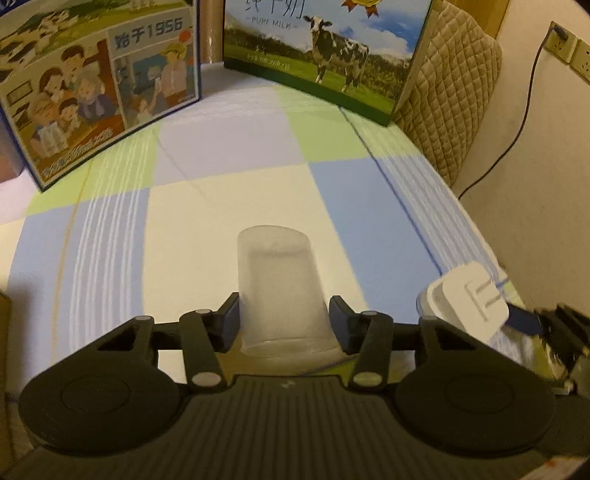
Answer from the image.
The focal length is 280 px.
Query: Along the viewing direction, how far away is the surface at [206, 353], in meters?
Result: 0.071 m
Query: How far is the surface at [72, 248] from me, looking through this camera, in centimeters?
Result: 17.1 cm
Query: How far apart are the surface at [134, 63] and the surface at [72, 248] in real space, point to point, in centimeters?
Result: 18.3 cm
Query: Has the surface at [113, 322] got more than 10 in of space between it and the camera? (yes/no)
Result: no
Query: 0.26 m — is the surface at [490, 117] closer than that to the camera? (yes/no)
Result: no
